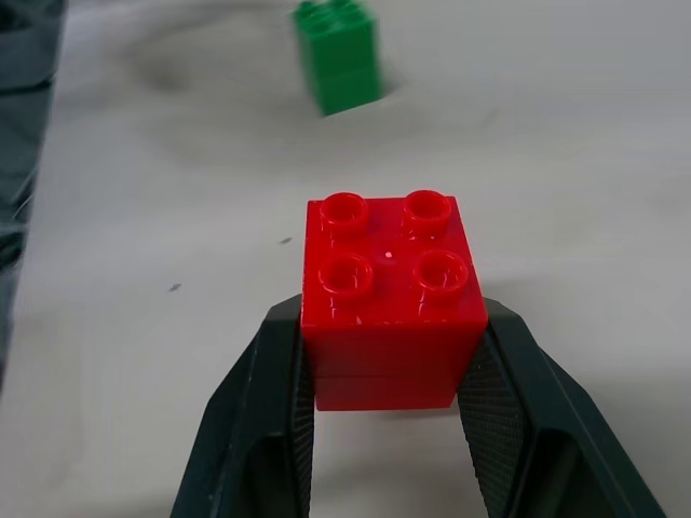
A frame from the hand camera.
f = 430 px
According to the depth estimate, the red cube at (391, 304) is 7.3 centimetres from the camera.
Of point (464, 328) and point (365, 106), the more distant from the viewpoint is point (365, 106).
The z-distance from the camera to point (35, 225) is 18.0 centimetres.
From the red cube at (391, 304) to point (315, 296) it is 1.3 centimetres.
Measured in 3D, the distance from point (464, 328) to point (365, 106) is 15.5 centimetres.
